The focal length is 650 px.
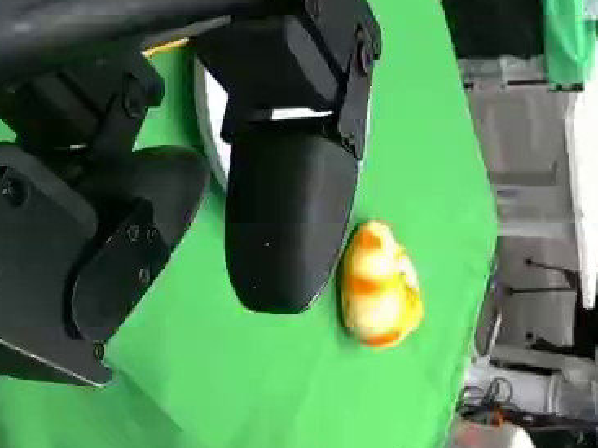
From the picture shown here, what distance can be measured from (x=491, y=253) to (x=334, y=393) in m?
0.479

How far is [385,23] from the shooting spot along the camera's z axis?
1.936 ft

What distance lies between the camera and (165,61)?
34.3 centimetres

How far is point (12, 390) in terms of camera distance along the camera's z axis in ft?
0.982

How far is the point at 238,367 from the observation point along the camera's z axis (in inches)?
16.34

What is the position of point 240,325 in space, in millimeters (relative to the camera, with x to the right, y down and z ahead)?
(-37, 64, 415)

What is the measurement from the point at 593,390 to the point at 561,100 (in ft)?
5.839

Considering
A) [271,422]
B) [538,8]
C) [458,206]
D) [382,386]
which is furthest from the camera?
[538,8]

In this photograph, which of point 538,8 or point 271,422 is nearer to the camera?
point 271,422

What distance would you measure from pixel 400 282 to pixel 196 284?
0.210 metres

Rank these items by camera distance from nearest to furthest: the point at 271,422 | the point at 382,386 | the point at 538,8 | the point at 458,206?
the point at 271,422 < the point at 382,386 < the point at 458,206 < the point at 538,8

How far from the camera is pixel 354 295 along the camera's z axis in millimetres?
515

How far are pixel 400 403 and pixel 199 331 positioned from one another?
0.331 meters

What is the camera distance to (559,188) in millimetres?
1496

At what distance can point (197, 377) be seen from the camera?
0.381 meters

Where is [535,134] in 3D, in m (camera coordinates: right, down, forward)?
(0.595, -0.228, 1.617)

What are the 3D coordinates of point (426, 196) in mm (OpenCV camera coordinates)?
(135, -30, 691)

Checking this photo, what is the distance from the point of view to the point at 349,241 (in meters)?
0.537

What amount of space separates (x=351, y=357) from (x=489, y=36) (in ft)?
2.601

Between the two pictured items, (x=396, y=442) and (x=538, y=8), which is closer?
(x=396, y=442)

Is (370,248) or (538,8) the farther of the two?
(538,8)

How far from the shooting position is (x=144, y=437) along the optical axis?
355 mm

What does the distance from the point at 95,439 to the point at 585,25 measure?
1087mm
